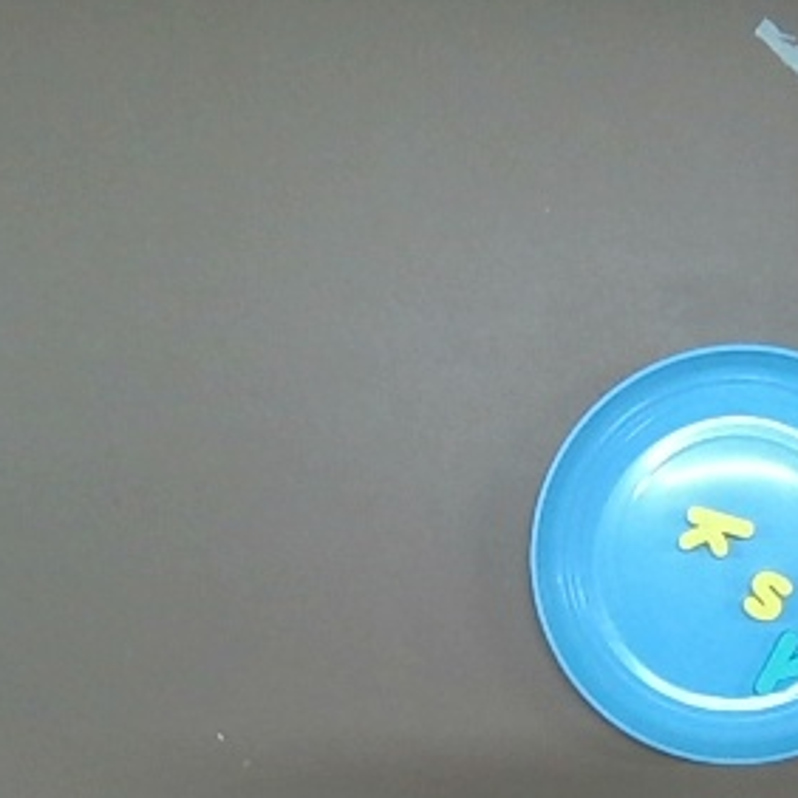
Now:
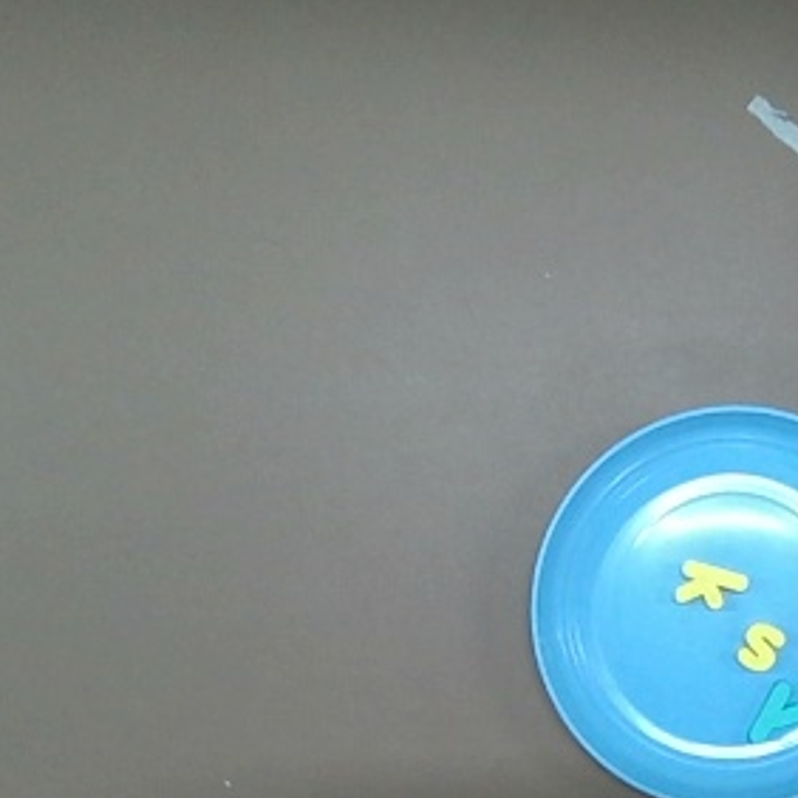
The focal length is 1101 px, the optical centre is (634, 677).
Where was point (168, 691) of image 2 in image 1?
[158, 642]
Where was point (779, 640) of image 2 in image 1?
[786, 589]
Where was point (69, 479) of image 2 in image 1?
[53, 423]
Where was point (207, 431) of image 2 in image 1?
[196, 373]
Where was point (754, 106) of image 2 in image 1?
[761, 30]
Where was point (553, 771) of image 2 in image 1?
[553, 723]
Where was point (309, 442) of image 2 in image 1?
[301, 384]
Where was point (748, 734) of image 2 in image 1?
[754, 685]
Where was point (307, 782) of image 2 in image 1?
[301, 735]
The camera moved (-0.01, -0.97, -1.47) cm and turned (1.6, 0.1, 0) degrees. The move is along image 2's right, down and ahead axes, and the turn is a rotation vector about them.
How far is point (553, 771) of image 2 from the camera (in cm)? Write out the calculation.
Match in image 1: (553, 723)
Lens distortion: small
Without the rotation = (553, 723) rotated by (-1.6, -0.1, 0) degrees = (551, 754)
Parallax in y = 754 - 771 = -17 px
Pixels from centre = 754 - 677 = 77 px
Depth = (focal length * move down - pixels from centre * move ahead) / parallax = (1101 * (-0.97) - 77 * (-1.47)) / (-17) = (-1067.97 - (-113.19)) / (-17) = -954.78 / (-17) = 56.2 cm
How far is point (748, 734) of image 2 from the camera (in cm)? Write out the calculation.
Match in image 1: (754, 685)
Lens distortion: small
Without the rotation = (754, 685) rotated by (-1.6, -0.1, 0) degrees = (752, 716)
Parallax in y = 716 - 734 = -18 px
Pixels from centre = 716 - 677 = 39 px
Depth = (focal length * move down - pixels from centre * move ahead) / parallax = (1101 * (-0.97) - 39 * (-1.47)) / (-18) = (-1067.97 - (-57.33)) / (-18) = -1010.64 / (-18) = 56.1 cm
